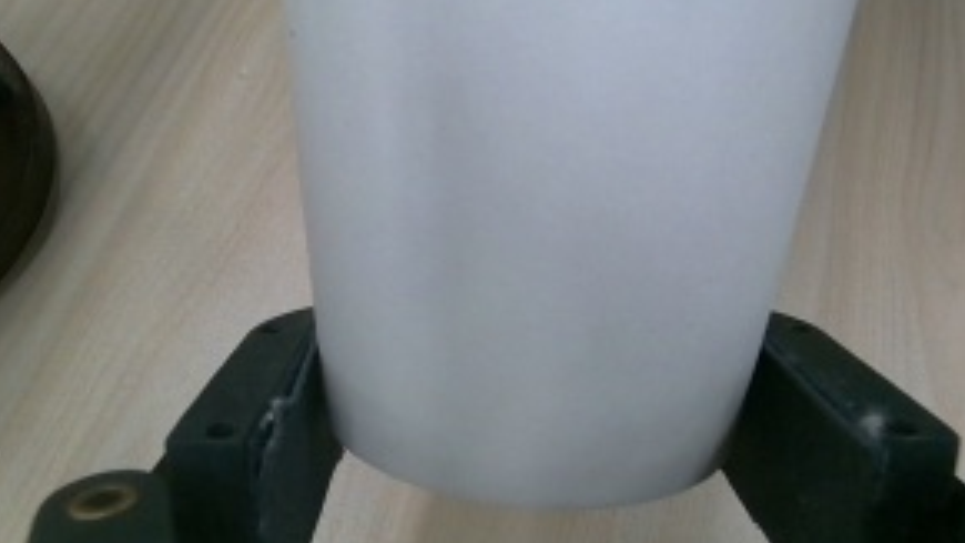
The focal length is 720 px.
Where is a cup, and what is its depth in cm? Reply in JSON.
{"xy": [554, 194], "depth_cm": 6.1}
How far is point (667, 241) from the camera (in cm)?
6.4
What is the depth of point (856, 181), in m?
0.209
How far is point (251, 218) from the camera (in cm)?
19.0
